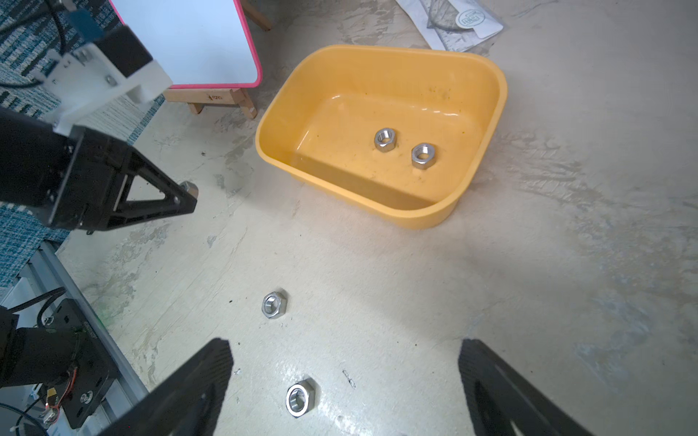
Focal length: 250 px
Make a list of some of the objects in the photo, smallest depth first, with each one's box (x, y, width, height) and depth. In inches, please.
- yellow plastic bin: [256, 45, 251, 184], 11.9 in
- clear plastic bag: [420, 0, 84, 52], 12.8 in

